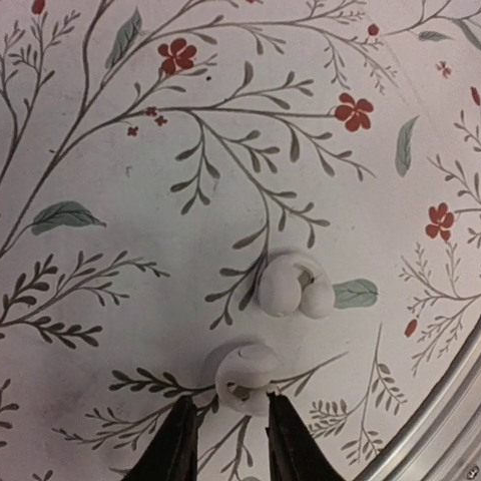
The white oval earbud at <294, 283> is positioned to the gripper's right.
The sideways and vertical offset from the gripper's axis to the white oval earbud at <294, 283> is 1.9 centimeters right and 2.7 centimeters up.
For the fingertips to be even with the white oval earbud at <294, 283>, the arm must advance 2.9 centimeters.
